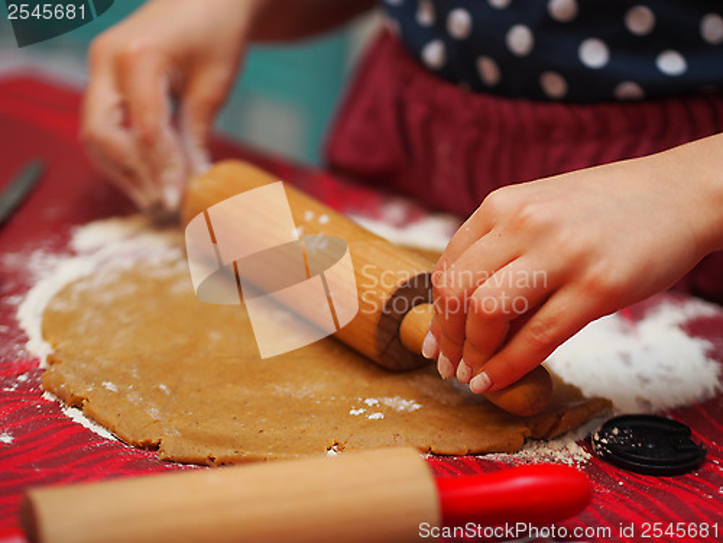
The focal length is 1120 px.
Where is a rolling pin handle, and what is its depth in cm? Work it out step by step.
Position in the image: (515, 495)
Edges: (440, 501), (592, 490)
Span in the image = √((592 - 440)² + (501 - 490)²) = 152 px
True span ≈ 7.6 cm
Distance = focal length × true span / span in the image = 1120 × 7.6 / 152 = 56.0 cm
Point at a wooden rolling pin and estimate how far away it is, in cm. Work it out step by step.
Position in the image: (373, 280)
Edges: (208, 170), (538, 410)
Span in the image = √((538 - 208)² + (410 - 170)²) = 408 px
True span ≈ 26.8 cm
Distance = focal length × true span / span in the image = 1120 × 26.8 / 408 = 73.6 cm
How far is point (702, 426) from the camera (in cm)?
71.5
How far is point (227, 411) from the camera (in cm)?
69.0
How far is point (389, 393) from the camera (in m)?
0.719
